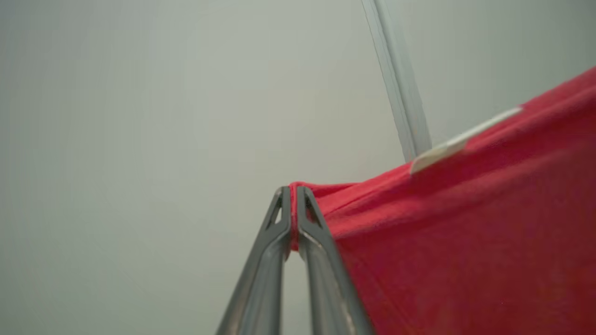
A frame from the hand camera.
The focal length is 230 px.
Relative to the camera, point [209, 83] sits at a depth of 40.5 cm.
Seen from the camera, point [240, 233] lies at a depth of 41.6 cm.
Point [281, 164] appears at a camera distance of 42.7 cm.
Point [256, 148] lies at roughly 42.0 cm from the camera.
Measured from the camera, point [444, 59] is 44.2 cm away.
